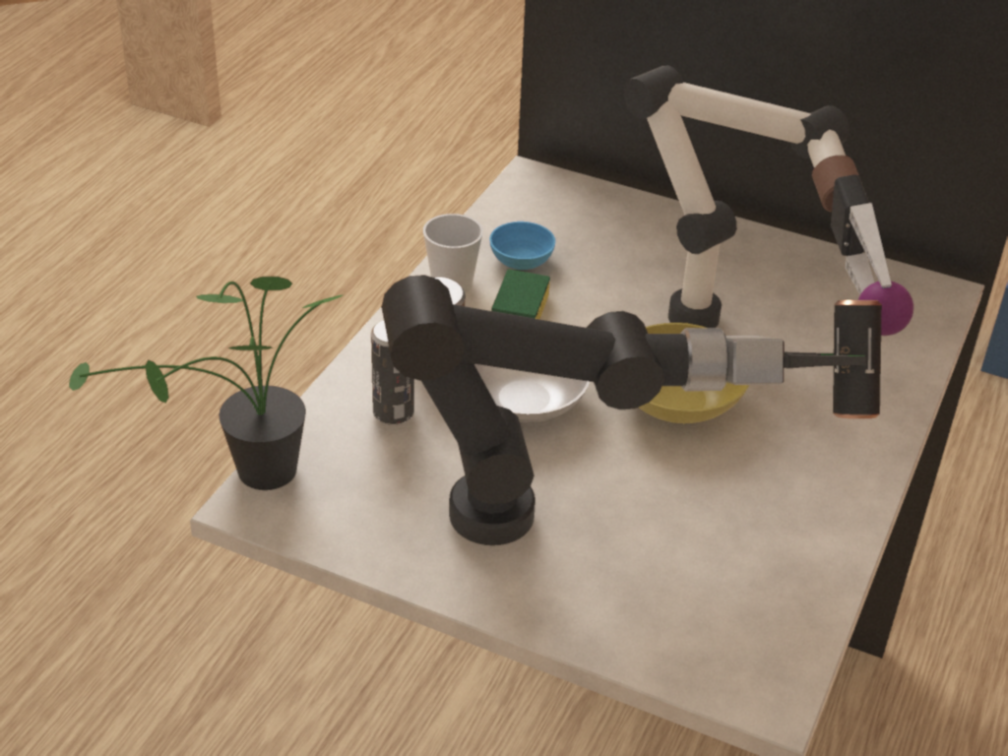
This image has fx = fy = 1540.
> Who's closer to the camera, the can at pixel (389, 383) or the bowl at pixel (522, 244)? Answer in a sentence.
Between the can at pixel (389, 383) and the bowl at pixel (522, 244), the one more in the foreground is the can.
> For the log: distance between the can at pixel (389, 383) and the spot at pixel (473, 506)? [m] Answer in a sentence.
The Euclidean distance from the can at pixel (389, 383) to the spot at pixel (473, 506) measures 0.21 m.
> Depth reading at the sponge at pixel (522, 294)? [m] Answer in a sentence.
The scene depth at the sponge at pixel (522, 294) is 2.11 m.
